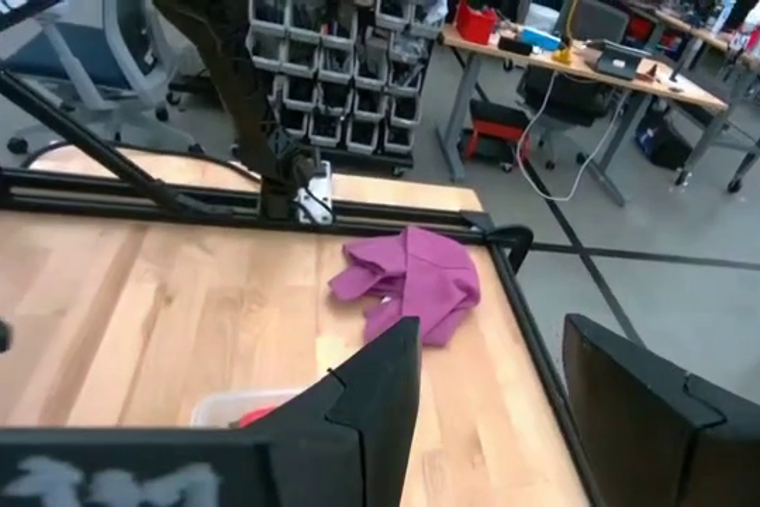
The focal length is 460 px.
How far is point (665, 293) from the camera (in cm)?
241.3
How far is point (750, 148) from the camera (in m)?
3.635
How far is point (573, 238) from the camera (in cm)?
258.2
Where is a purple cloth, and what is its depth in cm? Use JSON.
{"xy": [411, 268], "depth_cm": 68.1}
